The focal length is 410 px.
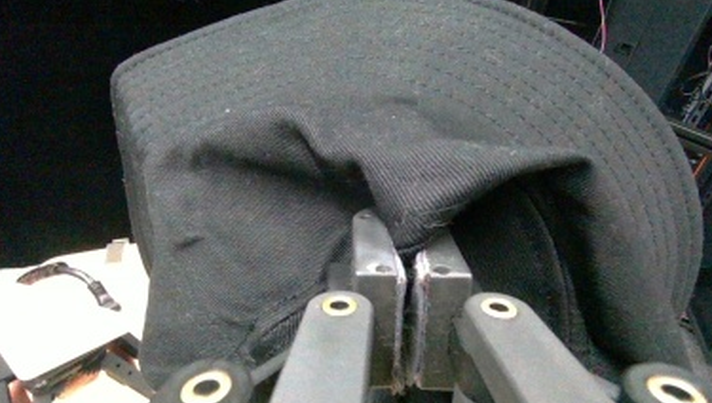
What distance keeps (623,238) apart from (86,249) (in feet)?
4.42

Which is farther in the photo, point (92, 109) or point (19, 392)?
point (92, 109)

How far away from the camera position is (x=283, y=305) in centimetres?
9.6

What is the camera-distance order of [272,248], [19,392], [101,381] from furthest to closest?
[101,381], [19,392], [272,248]

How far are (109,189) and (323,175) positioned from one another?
3.872 ft

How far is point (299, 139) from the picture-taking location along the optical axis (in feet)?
0.32

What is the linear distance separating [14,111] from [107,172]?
0.23m

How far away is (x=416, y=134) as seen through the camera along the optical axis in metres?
0.10

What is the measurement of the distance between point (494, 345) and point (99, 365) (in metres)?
0.32

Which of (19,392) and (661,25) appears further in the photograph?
(661,25)

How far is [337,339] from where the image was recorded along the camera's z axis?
6.2 cm

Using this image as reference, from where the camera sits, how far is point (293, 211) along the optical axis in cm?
10.3

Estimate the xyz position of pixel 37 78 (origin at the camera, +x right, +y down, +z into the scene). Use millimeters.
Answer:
(-694, -266, 887)

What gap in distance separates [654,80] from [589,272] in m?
1.35

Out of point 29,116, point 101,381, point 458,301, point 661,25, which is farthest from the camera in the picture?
point 661,25

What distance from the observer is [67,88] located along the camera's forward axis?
0.92 m

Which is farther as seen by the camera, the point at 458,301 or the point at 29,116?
the point at 29,116

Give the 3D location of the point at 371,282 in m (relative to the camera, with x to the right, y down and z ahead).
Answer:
(0.003, 0.015, 0.076)

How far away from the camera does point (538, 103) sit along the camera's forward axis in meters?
0.10

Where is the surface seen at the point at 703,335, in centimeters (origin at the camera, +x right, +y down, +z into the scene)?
(106.9, 41.3, 126.2)

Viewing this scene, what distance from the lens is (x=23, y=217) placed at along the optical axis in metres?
1.02

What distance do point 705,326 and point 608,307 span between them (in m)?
1.60

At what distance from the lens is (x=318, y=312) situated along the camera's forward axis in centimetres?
6.8
